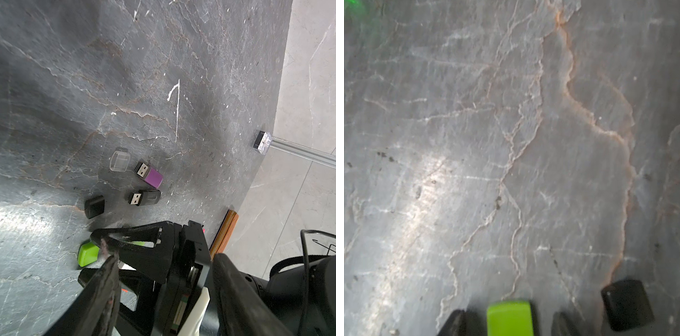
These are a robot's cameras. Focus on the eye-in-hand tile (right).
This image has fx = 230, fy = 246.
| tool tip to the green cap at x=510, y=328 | 5 mm |
